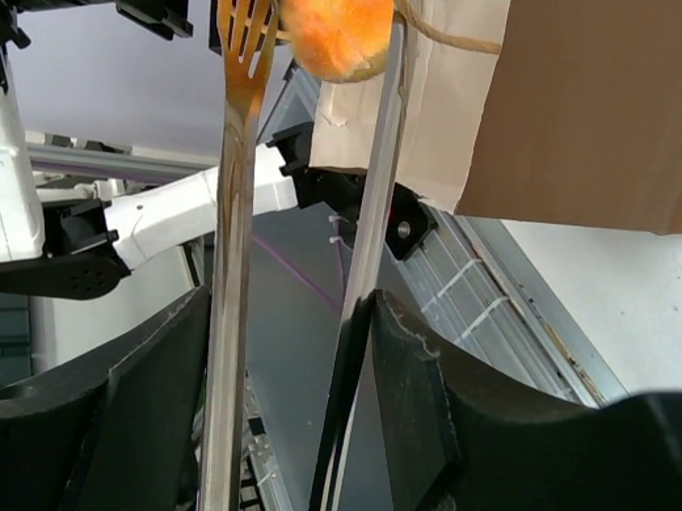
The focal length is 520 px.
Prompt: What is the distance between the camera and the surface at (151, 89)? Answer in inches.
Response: 29.3 inches

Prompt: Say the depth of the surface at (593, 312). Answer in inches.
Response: 17.2 inches

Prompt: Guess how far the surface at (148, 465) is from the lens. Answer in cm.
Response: 9.3 centimeters

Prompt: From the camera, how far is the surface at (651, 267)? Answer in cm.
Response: 40.2 centimeters

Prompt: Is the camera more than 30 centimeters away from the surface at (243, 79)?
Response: nope

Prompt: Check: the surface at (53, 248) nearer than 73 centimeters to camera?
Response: yep

